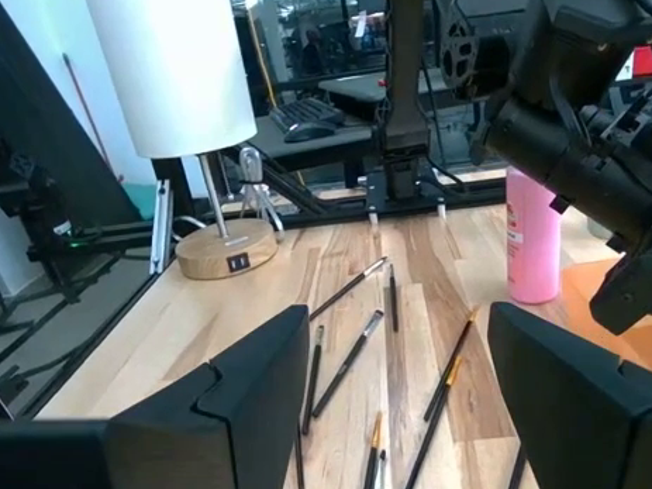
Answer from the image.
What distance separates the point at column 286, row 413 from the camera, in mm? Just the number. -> 86
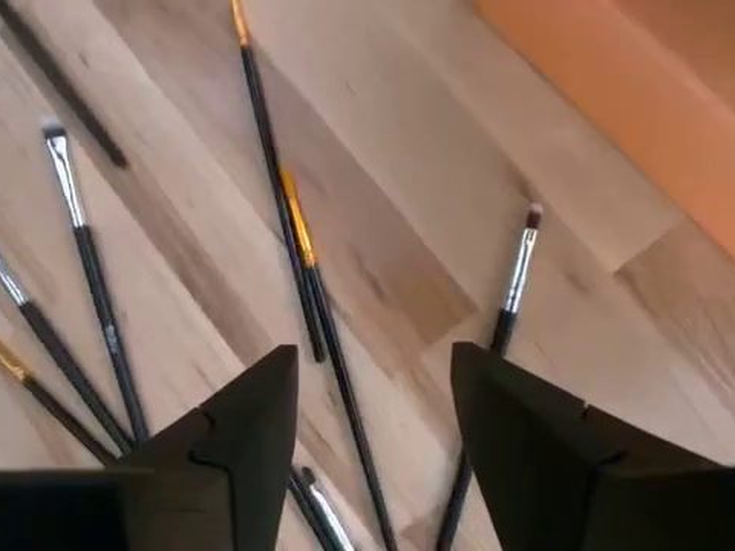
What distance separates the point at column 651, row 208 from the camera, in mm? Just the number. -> 181
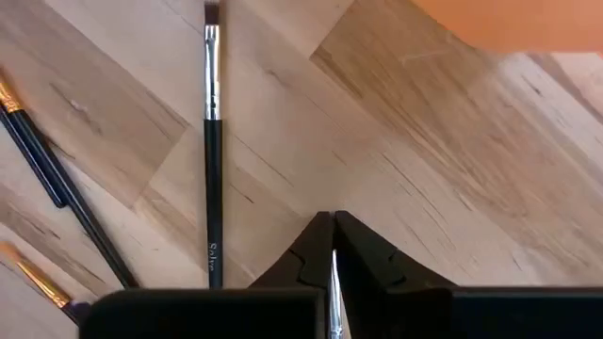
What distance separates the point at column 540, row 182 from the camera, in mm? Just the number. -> 100
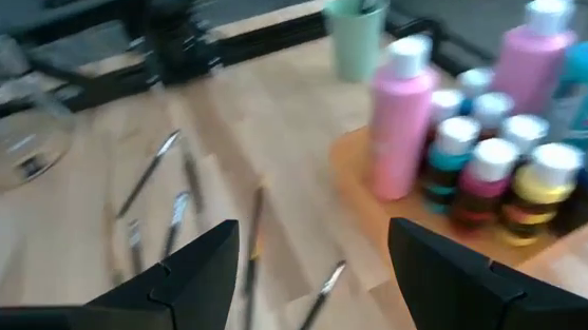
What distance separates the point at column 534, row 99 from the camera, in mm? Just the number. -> 318
